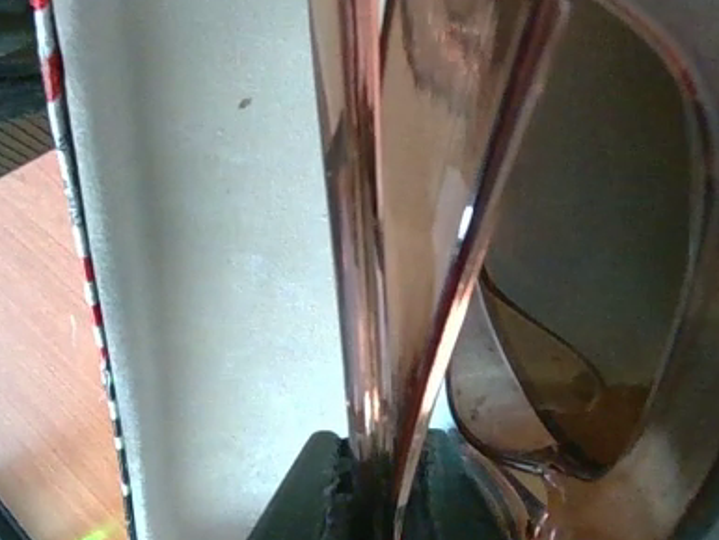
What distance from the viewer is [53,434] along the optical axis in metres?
0.347

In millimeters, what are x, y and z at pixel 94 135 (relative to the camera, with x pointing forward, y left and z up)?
(86, 32, 16)

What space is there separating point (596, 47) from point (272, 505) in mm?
57

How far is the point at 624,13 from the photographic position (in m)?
0.070

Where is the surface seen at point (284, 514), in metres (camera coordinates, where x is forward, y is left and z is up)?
(0.071, 0.007, -0.023)

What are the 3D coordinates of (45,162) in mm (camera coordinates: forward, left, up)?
(221, 96, 33)

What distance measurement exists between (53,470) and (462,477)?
349 mm

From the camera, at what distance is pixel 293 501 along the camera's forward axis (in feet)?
0.239

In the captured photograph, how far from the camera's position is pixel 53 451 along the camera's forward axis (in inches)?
14.18

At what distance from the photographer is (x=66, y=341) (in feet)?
0.908

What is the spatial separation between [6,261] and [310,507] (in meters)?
0.256

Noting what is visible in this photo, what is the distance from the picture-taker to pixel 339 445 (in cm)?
8.8

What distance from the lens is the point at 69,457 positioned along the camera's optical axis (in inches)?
13.44

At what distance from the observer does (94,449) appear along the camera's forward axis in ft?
1.021

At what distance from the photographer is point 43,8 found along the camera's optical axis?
0.273 feet
